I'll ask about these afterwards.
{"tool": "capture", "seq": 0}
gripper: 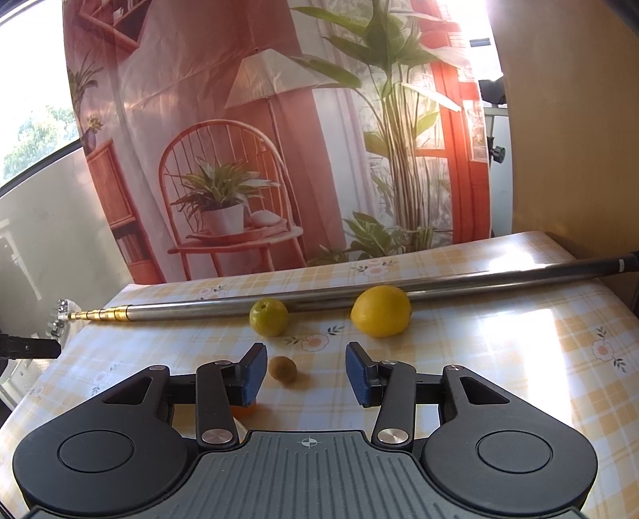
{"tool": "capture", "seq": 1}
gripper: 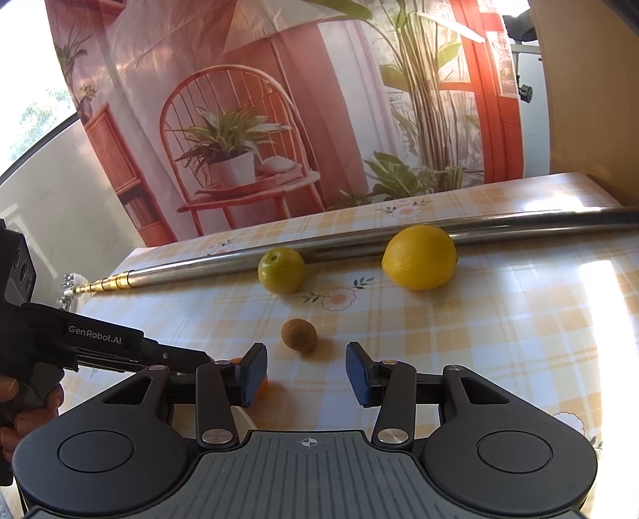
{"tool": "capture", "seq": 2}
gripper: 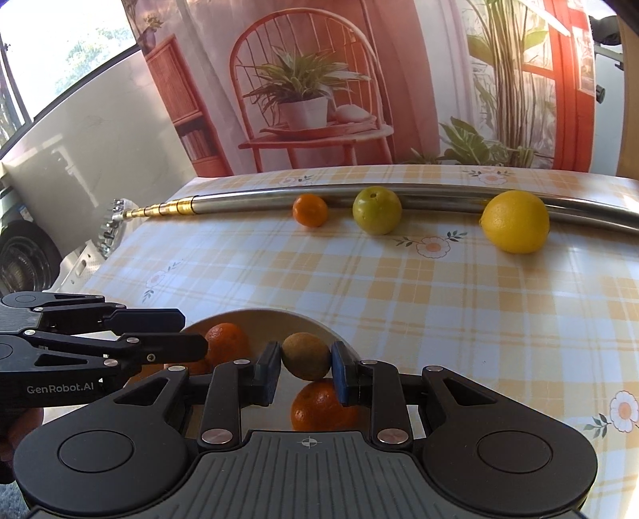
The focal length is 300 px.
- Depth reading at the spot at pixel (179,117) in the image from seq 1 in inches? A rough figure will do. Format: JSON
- {"value_in": 26}
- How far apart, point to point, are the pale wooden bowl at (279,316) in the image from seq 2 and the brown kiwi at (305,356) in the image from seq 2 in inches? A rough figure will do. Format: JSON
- {"value_in": 3}
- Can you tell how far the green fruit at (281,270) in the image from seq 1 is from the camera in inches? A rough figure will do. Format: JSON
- {"value_in": 11}
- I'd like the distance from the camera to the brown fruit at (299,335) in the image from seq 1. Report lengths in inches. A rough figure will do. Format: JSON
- {"value_in": 9}
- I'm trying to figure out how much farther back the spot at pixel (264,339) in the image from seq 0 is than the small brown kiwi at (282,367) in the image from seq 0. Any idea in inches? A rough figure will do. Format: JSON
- {"value_in": 3}
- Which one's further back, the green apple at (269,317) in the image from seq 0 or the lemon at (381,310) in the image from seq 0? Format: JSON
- {"value": "green apple"}
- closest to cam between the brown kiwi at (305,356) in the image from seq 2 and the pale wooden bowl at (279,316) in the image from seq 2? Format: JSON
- {"value": "brown kiwi"}
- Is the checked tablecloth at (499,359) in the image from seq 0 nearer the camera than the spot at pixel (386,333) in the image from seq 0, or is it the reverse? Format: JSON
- {"value": "checked tablecloth at (499,359) in the image from seq 0"}
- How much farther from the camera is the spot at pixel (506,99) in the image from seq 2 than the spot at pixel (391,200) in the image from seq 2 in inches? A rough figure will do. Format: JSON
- {"value_in": 7}
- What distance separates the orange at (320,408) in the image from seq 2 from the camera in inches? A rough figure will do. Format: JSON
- {"value_in": 5}
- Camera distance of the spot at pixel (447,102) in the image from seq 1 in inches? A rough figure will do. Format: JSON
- {"value_in": 19}
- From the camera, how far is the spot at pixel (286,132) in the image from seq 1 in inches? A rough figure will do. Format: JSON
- {"value_in": 25}
